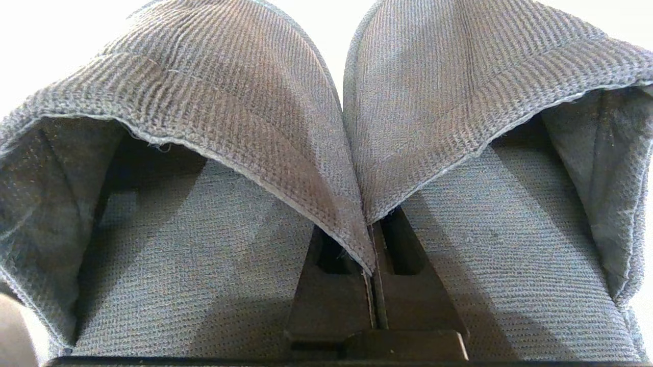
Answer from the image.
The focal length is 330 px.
The distance between the lens and point (24, 57) is 394 mm.
Along the camera's viewing axis, point (25, 17) is 378 mm out.
Relative to the camera, point (23, 77) sits at a depth of 402 mm.
The camera sees point (39, 33) at a depth of 385 mm.
The distance from point (24, 57) to point (23, 77) is 25 mm.
